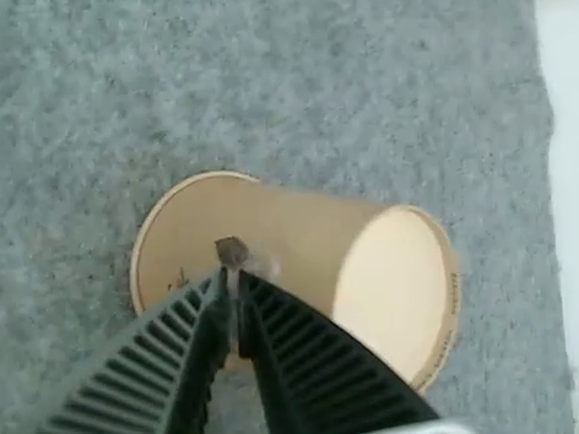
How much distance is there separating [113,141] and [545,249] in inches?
12.94

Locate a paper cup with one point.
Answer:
(303,256)

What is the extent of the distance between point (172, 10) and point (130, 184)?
61 millimetres

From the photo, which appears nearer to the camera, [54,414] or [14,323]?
[54,414]

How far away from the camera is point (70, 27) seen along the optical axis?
16.4 cm

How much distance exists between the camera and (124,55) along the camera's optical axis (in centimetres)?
17.7

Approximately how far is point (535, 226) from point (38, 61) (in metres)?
0.336

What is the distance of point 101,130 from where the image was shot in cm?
17.5

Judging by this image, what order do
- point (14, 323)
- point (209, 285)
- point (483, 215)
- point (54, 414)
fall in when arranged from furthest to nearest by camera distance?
point (483, 215) > point (14, 323) > point (209, 285) > point (54, 414)

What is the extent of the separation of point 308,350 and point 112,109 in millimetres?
113

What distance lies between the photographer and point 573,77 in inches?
15.44

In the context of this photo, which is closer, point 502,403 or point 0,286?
point 0,286

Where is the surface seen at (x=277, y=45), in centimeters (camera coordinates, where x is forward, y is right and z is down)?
(21.8, -0.5, -6.8)

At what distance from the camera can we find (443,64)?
29.4cm

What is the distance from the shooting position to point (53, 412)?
8.6cm

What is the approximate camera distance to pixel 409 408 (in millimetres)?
86

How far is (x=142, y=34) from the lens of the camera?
0.589ft

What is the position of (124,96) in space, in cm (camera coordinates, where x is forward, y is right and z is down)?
(17.8, -5.4, -3.9)
